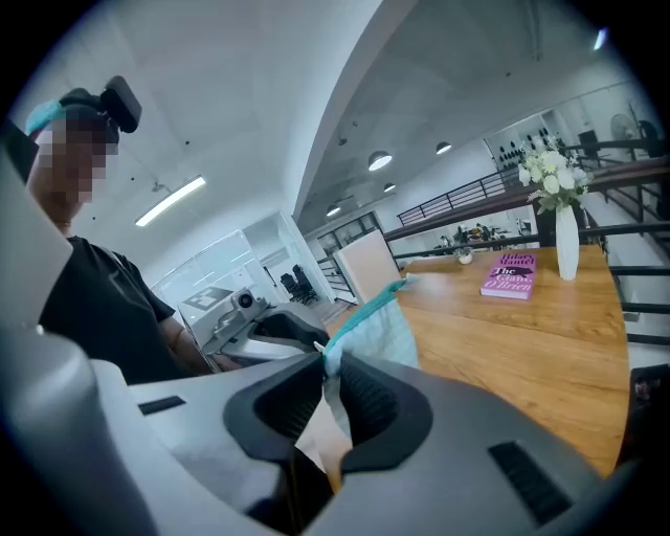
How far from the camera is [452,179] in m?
4.143

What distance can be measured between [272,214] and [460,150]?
5788mm

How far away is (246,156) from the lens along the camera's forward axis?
2.263 m

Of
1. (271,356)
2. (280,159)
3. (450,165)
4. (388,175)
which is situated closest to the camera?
(271,356)

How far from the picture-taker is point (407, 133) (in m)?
3.381

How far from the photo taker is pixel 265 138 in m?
2.066

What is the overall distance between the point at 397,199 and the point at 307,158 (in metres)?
6.193

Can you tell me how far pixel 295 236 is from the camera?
3180 millimetres

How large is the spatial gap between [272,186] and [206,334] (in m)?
3.607

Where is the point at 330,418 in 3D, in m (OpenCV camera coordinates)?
(-0.010, 0.375, 0.329)

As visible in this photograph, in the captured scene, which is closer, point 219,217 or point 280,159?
point 280,159

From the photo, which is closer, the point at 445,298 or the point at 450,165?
the point at 445,298

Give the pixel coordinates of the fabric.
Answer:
(380, 327)

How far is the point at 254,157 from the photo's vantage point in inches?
95.64

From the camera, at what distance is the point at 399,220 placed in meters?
6.823

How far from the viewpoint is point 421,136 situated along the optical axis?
11.811 feet

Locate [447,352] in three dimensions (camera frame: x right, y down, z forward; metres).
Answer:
(0.293, 0.201, 0.333)

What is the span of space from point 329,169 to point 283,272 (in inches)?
144.84
